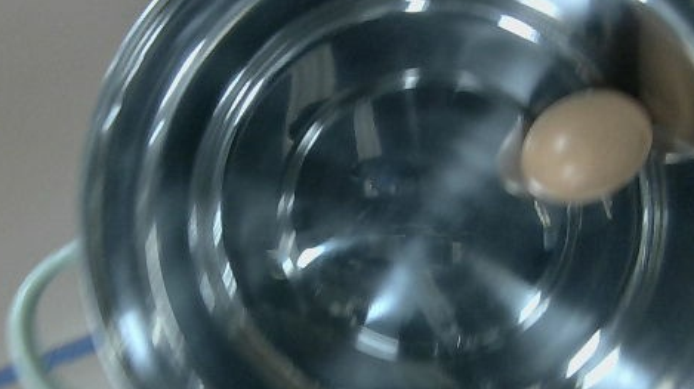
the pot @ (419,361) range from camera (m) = 0.308
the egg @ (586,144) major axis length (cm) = 6.3
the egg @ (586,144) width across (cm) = 4.3
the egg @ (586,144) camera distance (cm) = 27.1
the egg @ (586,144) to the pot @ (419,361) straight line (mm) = 118
